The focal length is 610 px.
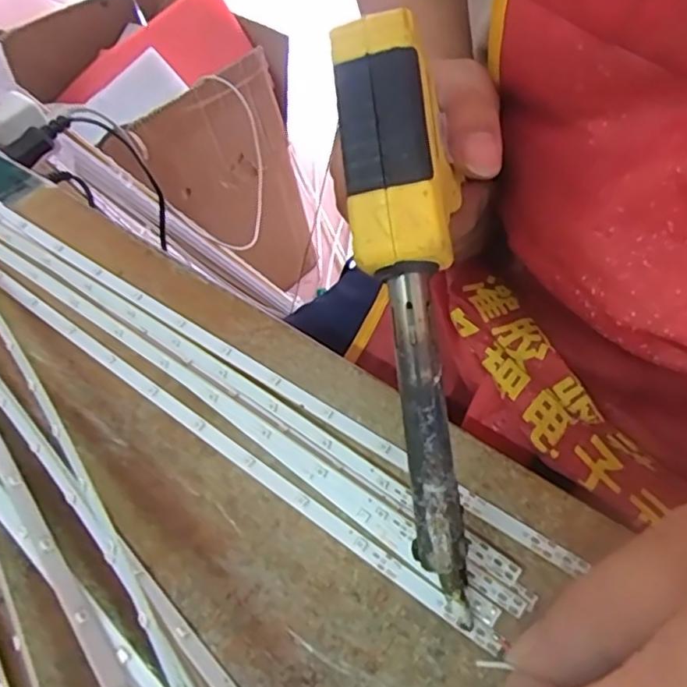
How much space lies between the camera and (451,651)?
18.7cm

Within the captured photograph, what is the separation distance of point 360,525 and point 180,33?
3.243 ft

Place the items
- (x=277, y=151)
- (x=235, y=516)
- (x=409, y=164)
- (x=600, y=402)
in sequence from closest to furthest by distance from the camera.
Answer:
1. (x=409, y=164)
2. (x=235, y=516)
3. (x=600, y=402)
4. (x=277, y=151)

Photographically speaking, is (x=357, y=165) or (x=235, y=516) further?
(x=235, y=516)

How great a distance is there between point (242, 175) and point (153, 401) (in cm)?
76.7

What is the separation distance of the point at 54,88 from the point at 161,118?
28.8 centimetres

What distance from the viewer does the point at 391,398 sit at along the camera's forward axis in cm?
23.4

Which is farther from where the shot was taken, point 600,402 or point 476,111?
point 600,402

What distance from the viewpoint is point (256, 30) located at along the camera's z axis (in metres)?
0.90

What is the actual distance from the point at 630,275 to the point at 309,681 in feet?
0.52

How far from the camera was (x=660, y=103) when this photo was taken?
0.652 ft

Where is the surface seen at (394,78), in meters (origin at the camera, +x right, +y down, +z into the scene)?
(0.016, -0.080, 0.179)

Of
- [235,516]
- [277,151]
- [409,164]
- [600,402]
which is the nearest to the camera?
[409,164]

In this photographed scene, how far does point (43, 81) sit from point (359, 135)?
972mm

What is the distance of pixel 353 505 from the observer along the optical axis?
21.1 cm

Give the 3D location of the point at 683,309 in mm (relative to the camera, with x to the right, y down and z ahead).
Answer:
(108, -11, 184)

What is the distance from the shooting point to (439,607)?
192 millimetres

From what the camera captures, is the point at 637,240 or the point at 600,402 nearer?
the point at 637,240

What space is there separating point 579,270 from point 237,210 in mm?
830

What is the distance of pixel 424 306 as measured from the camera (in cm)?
18.0

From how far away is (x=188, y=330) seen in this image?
10.18 inches

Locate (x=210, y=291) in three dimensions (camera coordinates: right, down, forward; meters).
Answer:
(-0.057, -0.024, 0.275)

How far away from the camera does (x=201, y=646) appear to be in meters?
0.20
